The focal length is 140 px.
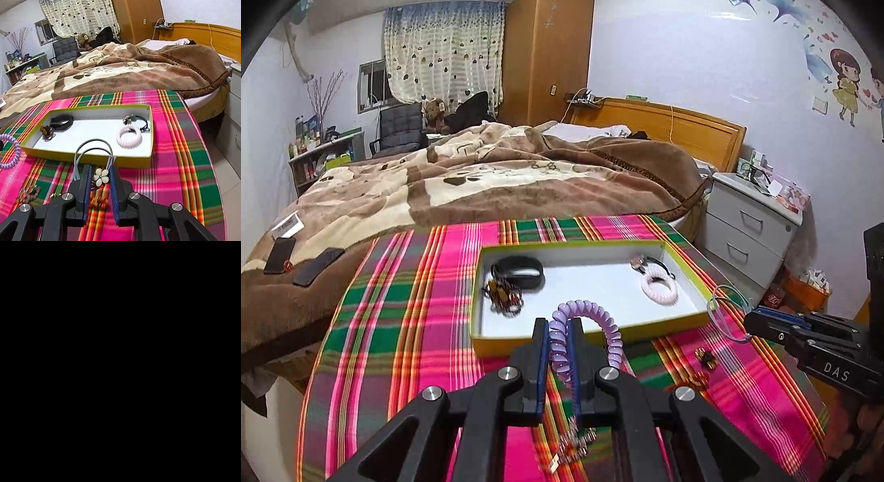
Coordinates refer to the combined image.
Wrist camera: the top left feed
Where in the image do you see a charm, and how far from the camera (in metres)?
[136, 119], 0.331 metres

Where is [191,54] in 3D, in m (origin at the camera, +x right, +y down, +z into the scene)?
(0.474, -0.431, 0.743)

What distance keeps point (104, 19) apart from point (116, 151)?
2757 mm

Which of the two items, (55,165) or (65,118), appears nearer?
(55,165)

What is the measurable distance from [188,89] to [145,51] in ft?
2.78

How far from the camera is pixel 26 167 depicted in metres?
0.24

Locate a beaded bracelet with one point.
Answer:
(29, 191)

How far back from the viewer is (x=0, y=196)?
17.3 centimetres

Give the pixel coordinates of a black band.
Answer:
(61,121)

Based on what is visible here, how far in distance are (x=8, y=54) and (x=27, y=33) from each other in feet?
1.82

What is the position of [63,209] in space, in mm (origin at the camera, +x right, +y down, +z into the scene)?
(-29, 47, 57)

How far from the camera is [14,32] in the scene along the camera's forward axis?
1739mm

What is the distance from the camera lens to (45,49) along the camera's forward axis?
2.19m

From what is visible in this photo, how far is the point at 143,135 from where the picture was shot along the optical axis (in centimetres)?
28.5

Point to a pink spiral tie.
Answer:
[129, 137]

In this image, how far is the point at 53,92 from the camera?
75.8 centimetres

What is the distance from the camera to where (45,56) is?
2190 millimetres

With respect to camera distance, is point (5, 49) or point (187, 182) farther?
point (5, 49)

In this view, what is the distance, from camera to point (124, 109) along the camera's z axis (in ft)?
1.09

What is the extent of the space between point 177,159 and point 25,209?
23.4 cm

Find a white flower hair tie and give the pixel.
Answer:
[100,175]

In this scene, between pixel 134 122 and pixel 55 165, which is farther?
pixel 134 122
